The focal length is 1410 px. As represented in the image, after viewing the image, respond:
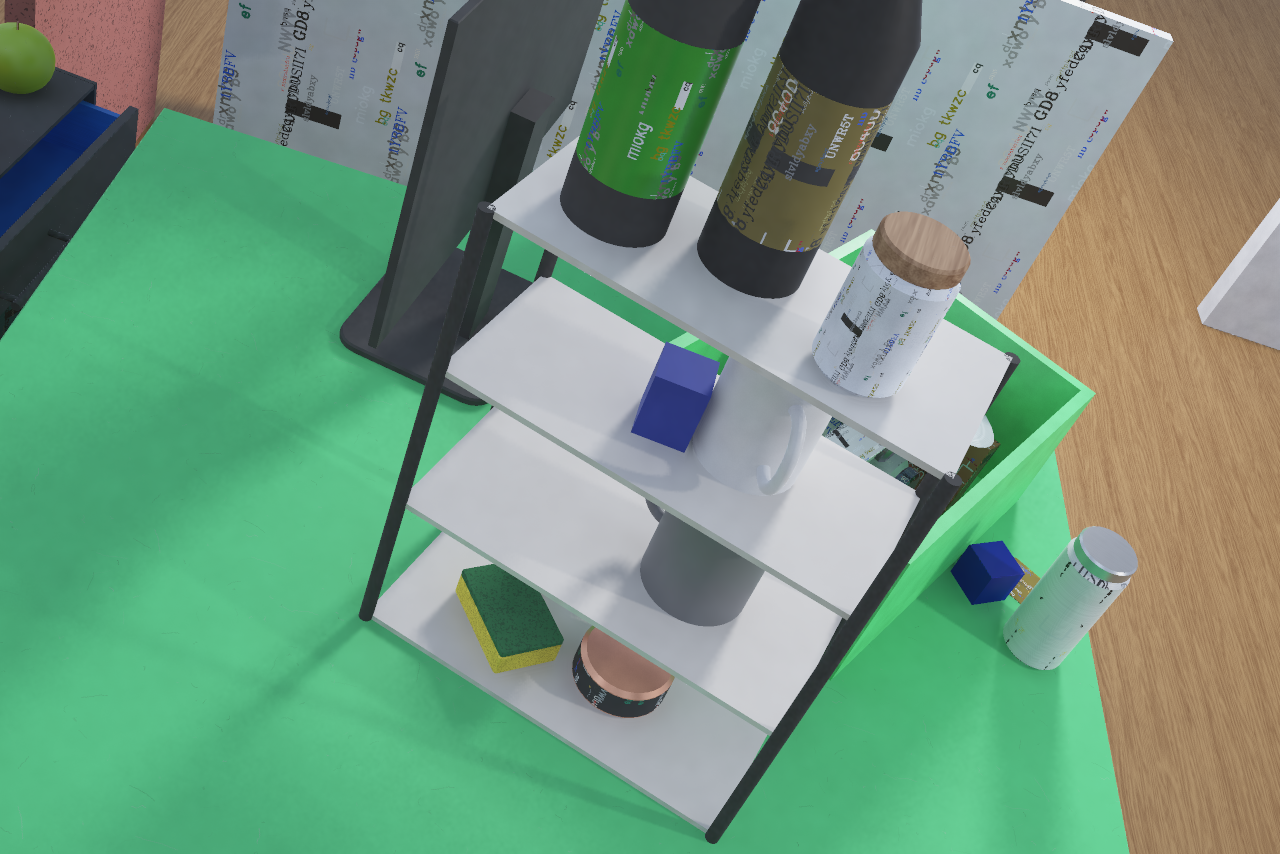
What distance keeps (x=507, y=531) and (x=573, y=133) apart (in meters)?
0.905

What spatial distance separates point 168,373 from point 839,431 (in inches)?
25.11

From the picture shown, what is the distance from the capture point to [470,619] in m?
1.208

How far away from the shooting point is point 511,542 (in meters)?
1.098

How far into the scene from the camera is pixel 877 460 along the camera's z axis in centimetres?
142.0

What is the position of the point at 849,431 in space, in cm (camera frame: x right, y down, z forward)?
(20.5, 0.4, 137.9)

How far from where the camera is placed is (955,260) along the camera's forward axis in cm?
83.3

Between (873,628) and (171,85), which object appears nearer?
(873,628)

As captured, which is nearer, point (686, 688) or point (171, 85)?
point (686, 688)

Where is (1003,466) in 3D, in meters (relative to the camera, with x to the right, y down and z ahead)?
(0.342, 0.037, 1.329)

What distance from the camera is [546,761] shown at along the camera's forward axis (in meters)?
1.144

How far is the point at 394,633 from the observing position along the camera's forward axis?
46.66 inches

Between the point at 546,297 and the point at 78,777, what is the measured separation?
48.9cm

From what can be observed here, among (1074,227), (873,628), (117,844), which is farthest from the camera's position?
(1074,227)

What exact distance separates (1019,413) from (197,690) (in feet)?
2.923

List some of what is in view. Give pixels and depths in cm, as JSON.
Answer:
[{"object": "can", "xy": [617, 677], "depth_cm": 117.5}, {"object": "sponge", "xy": [508, 618], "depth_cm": 118.9}]

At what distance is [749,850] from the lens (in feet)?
3.754

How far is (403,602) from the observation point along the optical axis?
47.44 inches
